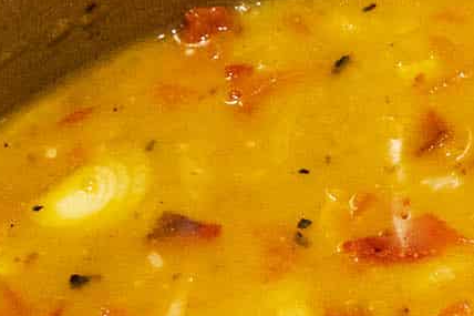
length (the chopped red pepper piece located at (406, 242)) - 0.9 inches
the chopped red pepper piece located at (406, 242) depth from viewpoint - 24.9 inches
